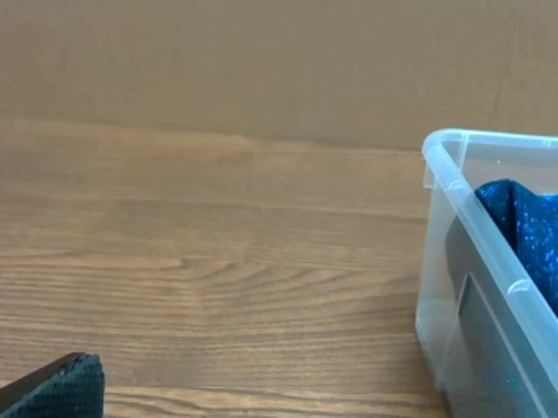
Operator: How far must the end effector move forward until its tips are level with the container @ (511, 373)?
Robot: about 8.0 cm
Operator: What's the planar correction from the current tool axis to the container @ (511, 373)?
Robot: right: 6.6 cm, down: 7.7 cm
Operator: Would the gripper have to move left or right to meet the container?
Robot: right
